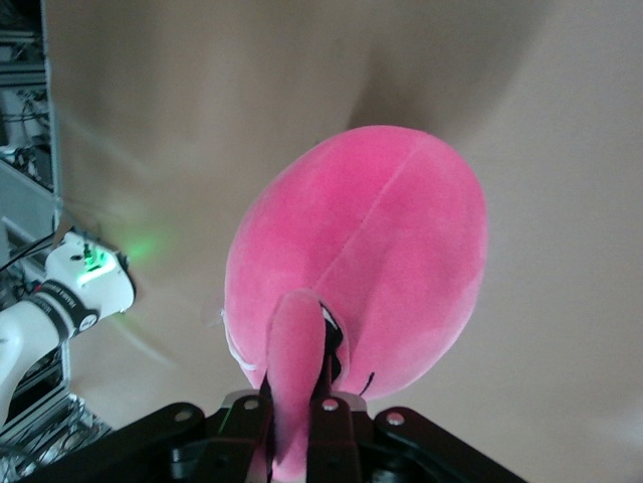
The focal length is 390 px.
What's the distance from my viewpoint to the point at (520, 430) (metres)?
0.596 m
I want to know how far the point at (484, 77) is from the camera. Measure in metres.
0.414 m
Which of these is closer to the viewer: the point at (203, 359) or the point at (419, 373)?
the point at (419, 373)
